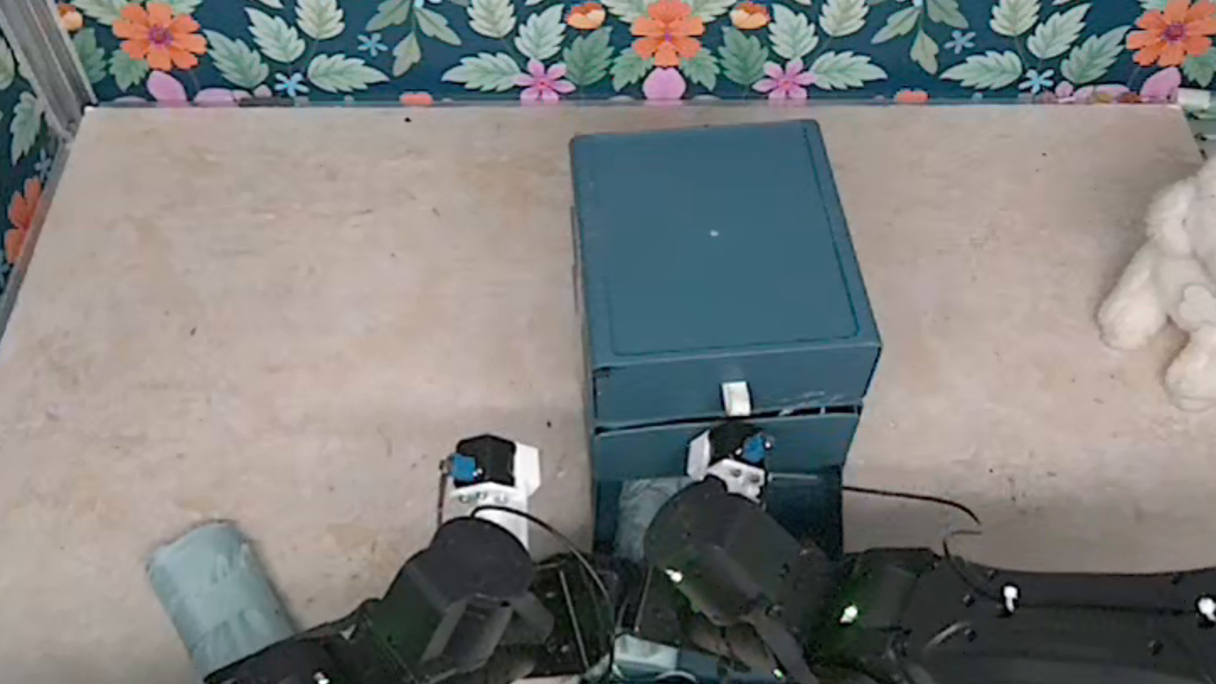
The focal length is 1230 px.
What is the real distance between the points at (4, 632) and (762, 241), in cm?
61.9
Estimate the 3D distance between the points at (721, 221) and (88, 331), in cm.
57.8
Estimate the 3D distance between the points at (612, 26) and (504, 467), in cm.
54.8
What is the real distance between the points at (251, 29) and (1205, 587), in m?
0.960
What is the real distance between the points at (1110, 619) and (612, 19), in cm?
77.9
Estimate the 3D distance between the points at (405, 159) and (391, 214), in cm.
6.6
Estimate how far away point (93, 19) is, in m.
1.183
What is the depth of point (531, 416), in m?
1.007
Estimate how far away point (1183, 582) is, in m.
0.523
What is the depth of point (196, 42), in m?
1.201
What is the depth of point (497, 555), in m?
0.651
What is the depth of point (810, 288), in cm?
81.4
